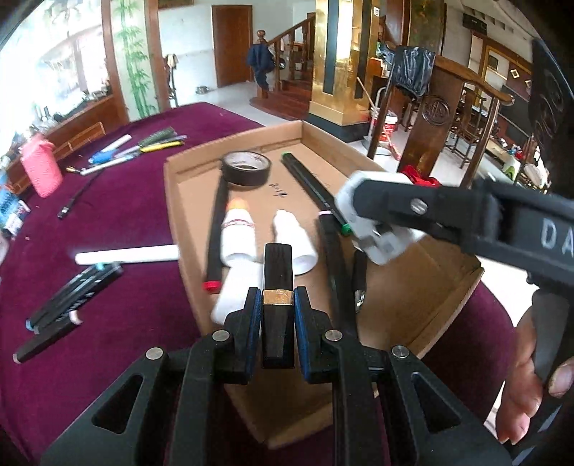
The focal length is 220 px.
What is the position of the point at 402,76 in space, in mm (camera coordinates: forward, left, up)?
(457, -384, 482)

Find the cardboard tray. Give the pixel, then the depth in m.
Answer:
[190,201], 0.246 m

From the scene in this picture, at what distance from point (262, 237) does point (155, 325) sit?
123 millimetres

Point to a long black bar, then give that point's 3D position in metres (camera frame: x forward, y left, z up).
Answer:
(312, 186), at (0.228, -0.039, 0.051)

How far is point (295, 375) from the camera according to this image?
0.126 metres

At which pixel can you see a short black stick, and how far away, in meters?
[277, 283], 0.119 meters

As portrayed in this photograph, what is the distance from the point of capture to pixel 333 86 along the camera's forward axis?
1.639 metres

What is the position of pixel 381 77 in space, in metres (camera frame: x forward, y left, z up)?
(1.566, -1.028, 1.538)

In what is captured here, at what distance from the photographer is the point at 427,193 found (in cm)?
6.6

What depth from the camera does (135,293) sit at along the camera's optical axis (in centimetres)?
16.9

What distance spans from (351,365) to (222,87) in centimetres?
519.1

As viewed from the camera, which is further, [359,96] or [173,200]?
[359,96]

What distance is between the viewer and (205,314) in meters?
0.133

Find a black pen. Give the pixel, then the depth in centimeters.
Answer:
[217,233], 19.4 centimeters

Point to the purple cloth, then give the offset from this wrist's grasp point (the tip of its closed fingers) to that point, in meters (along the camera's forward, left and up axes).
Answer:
[118, 215], offset (0.110, 0.207, 0.061)

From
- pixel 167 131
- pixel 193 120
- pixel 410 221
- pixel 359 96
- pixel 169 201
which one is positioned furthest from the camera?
pixel 359 96

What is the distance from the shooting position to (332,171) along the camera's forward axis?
269 mm

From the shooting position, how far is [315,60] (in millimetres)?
1601

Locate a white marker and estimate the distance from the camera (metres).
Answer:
(127, 255), 0.183 metres

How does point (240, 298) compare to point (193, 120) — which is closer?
point (240, 298)

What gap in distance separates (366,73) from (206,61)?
350.2 centimetres

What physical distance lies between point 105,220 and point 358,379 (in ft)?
1.049

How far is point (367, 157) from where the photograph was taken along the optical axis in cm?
22.3
